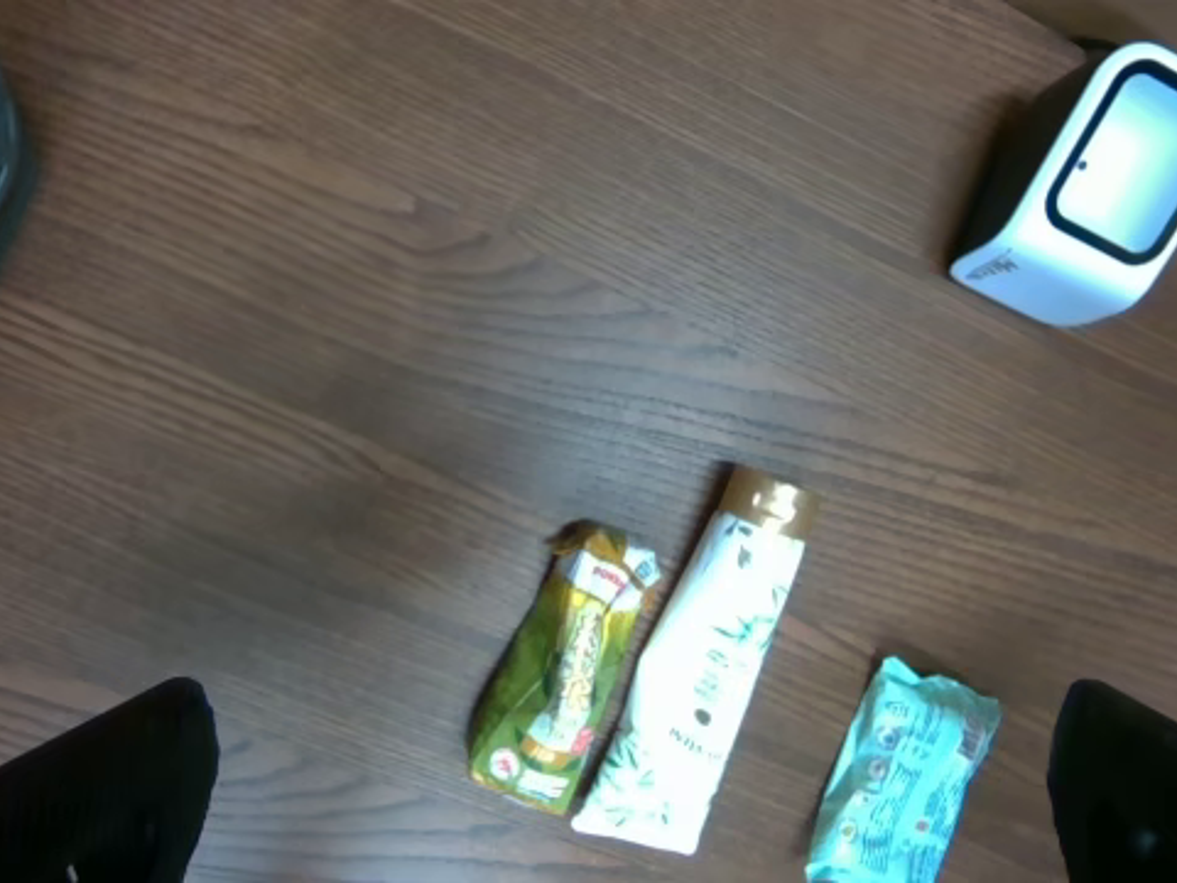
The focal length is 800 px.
Prompt: Whats the length of the green packet at pixel [543, 707]
I need it in m. Number only.
Response: 0.136

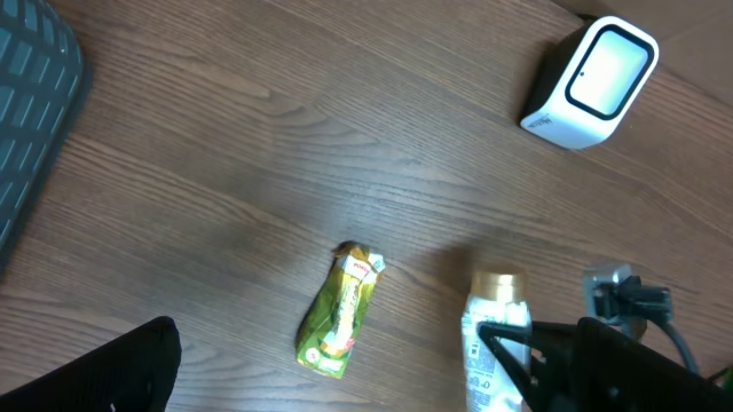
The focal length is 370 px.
Prompt: Whats the length of the yellow-green packet at pixel [332, 324]
I need it in m. Number only.
Response: 0.136

